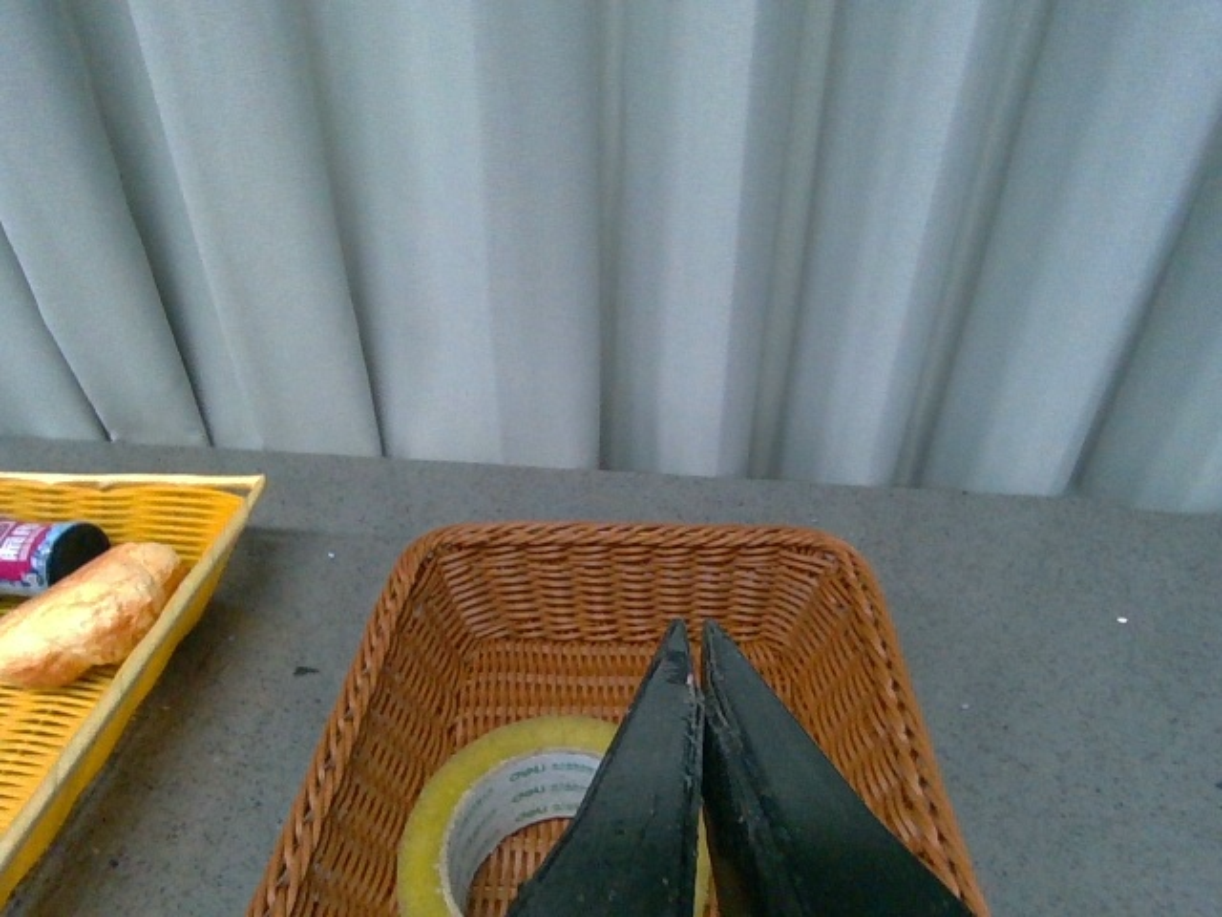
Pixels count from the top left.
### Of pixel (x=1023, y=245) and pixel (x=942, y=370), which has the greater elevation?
pixel (x=1023, y=245)

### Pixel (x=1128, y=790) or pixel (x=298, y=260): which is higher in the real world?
pixel (x=298, y=260)

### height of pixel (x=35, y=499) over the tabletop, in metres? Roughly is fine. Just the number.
0.05

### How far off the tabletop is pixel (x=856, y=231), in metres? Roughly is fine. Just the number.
0.18

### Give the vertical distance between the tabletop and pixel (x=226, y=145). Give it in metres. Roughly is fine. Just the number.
0.24

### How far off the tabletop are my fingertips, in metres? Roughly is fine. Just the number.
0.25

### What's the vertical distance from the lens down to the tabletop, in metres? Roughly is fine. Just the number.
0.32

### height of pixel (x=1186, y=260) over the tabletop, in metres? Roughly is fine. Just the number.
0.17

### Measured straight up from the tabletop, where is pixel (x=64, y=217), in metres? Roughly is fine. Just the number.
0.19

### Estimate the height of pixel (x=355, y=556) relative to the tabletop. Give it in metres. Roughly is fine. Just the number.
0.00

